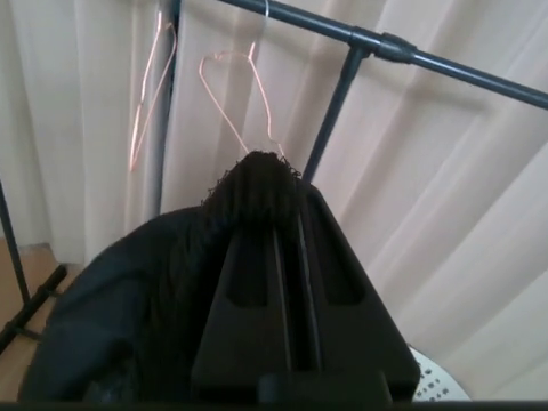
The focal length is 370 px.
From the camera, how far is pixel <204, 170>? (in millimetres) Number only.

998

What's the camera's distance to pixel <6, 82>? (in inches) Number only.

39.2

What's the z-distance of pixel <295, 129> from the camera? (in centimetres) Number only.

87.0

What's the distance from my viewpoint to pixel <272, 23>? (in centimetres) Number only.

68.6

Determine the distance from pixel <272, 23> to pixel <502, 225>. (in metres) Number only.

0.648

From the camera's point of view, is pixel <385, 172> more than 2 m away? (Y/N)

N.

